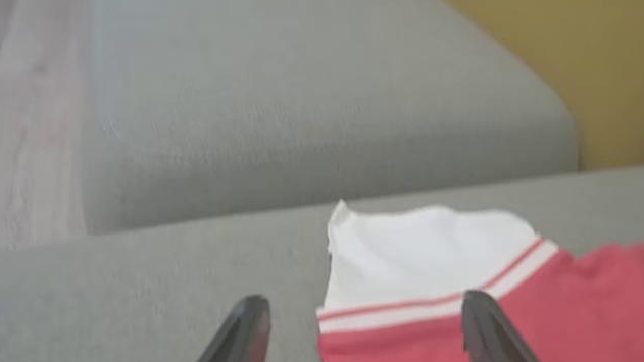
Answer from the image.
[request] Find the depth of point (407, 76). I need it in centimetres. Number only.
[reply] 57.4
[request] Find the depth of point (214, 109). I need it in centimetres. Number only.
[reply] 49.4
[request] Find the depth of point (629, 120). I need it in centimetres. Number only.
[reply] 59.7
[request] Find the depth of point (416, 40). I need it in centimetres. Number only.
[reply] 65.1
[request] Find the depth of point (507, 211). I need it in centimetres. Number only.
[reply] 36.4
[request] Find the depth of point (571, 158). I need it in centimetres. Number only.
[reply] 61.4
